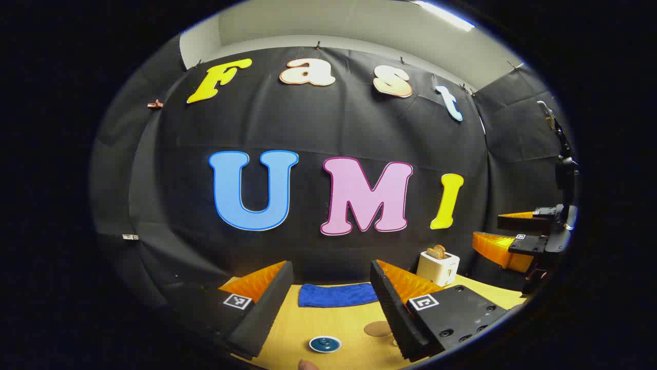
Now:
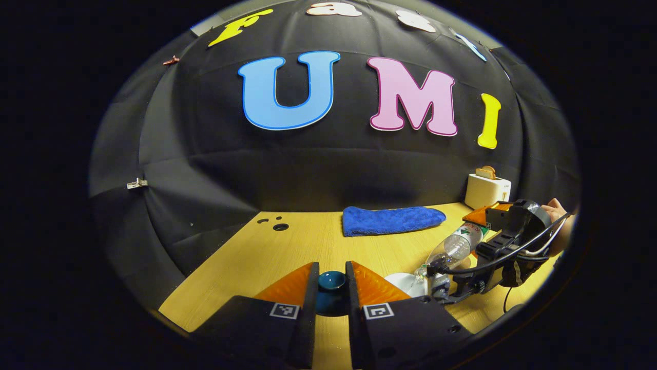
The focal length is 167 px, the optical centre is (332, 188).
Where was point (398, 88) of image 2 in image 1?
[349, 194]
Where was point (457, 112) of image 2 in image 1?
[410, 205]
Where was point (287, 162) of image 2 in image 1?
[252, 251]
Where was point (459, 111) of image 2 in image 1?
[413, 202]
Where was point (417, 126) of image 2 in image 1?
[364, 228]
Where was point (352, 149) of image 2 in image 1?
[305, 247]
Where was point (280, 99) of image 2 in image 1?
[245, 201]
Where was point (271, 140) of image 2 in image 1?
[238, 232]
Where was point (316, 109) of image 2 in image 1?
[274, 217]
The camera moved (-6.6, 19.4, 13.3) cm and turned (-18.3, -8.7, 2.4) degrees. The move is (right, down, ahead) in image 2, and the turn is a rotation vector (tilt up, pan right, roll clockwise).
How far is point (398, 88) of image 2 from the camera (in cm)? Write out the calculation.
Same point in image 1: (349, 194)
Lens distortion: too large to triangulate
Estimated depth ~ 41.8 cm
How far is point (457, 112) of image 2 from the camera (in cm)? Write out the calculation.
Same point in image 1: (410, 205)
Lens distortion: too large to triangulate
Estimated depth ~ 43.6 cm
